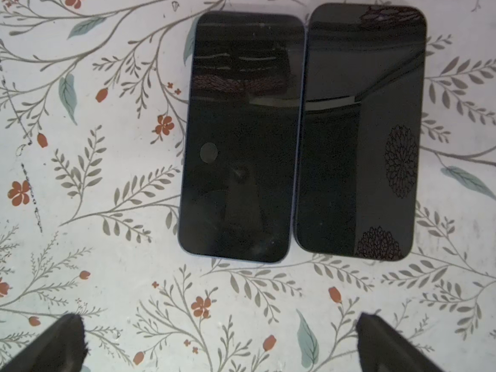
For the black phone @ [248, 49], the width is 7 cm.
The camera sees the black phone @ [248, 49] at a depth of 19 cm.
